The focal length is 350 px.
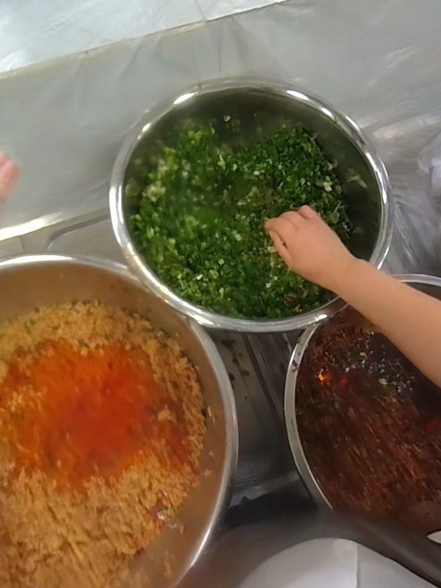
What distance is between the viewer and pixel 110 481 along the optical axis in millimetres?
494

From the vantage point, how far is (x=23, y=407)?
1.703ft

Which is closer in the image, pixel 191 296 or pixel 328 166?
pixel 191 296

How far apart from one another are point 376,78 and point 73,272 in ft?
2.046

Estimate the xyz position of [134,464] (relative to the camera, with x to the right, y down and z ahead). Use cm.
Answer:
(-12.3, 24.5, 50.3)

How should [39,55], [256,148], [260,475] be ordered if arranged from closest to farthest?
1. [39,55]
2. [260,475]
3. [256,148]

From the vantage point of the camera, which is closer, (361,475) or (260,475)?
(361,475)

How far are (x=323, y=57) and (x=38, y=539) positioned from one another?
2.664 ft

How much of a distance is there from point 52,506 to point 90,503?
0.171ft

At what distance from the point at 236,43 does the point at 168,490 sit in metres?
0.635

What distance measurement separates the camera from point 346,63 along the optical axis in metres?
0.581

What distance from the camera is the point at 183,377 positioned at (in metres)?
0.516

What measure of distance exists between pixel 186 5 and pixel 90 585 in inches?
29.03

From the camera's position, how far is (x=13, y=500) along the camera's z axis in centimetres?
48.1

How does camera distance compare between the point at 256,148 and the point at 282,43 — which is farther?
the point at 256,148

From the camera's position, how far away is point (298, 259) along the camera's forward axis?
0.421m

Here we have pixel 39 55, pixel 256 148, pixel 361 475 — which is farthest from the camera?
pixel 256 148

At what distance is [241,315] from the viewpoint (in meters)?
0.511

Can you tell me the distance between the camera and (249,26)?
47.6cm

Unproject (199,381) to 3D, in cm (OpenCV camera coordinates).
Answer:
(-3.0, 12.8, 51.2)

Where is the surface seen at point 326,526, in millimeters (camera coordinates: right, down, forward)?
(78, 172, 258)

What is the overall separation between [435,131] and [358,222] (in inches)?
12.83

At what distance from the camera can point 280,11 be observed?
0.473 metres
